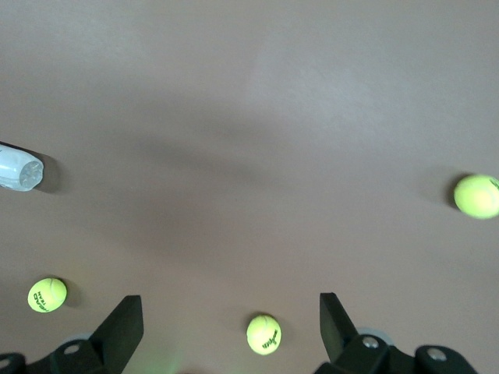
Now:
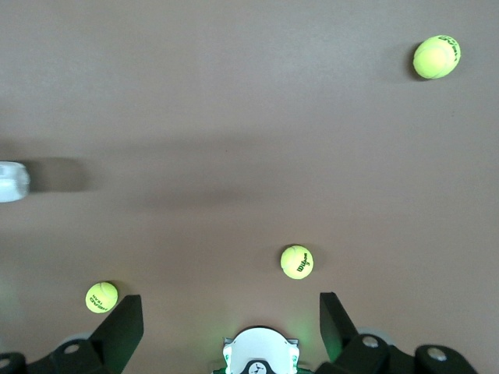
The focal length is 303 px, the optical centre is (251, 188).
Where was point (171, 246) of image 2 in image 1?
[141, 269]
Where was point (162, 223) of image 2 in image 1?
[141, 243]
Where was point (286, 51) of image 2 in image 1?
[336, 128]
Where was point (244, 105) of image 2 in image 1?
[272, 163]
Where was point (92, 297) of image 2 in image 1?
[36, 293]
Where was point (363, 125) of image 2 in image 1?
[382, 227]
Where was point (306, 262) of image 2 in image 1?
[273, 341]
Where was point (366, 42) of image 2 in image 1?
[416, 151]
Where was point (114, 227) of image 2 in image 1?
[88, 228]
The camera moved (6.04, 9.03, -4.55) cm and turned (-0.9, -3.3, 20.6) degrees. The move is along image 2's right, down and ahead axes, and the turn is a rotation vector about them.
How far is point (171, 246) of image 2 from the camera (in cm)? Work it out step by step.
In image 1: (141, 269)
Lens distortion: small
Without the rotation = (141, 269) rotated by (0.9, 3.3, -20.6) degrees = (194, 292)
Parallax in y = 292 - 246 = 46 px
Pixels from centre = 292 - 188 = 104 px
Depth = (focal length * move down - pixels from centre * move ahead) / parallax = (303 * 9.03 - 104 * (-4.55)) / 46 = (2736.09 - (-473.2)) / 46 = 3209.29 / 46 = 69.8 cm
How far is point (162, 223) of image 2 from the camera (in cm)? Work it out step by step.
In image 1: (141, 243)
Lens distortion: small
Without the rotation = (141, 243) rotated by (0.9, 3.3, -20.6) degrees = (185, 269)
Parallax in y = 269 - 223 = 46 px
Pixels from centre = 269 - 188 = 81 px
Depth = (focal length * move down - pixels from centre * move ahead) / parallax = (303 * 9.03 - 81 * (-4.55)) / 46 = (2736.09 - (-368.55)) / 46 = 3104.64 / 46 = 67.5 cm
